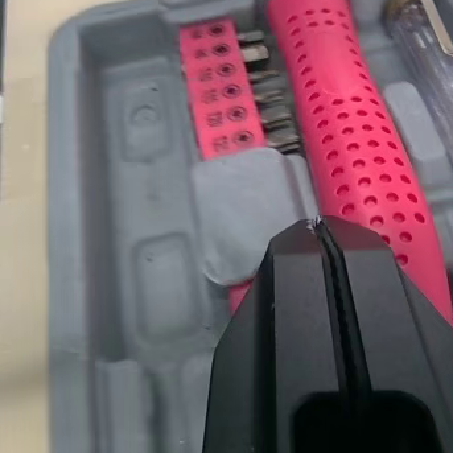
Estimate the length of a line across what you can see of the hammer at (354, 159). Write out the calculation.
Physical size ≈ 2.3 cm
Edge pixels: (310, 177), (401, 142)
Apparent size = √((401 - 310)² + (177 - 142)²) = 97 px
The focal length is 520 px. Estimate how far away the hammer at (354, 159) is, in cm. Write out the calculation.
Depth = focal length × physical size / apparent size = 520 × 2.3 / 97 = 12.3 cm
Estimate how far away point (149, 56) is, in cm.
15.4
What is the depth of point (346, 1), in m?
0.150
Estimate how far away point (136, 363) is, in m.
0.103
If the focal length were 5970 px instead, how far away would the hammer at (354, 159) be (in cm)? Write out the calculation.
Depth = focal length × physical size / apparent size = 5970 × 2.3 / 97 = 141.6 cm
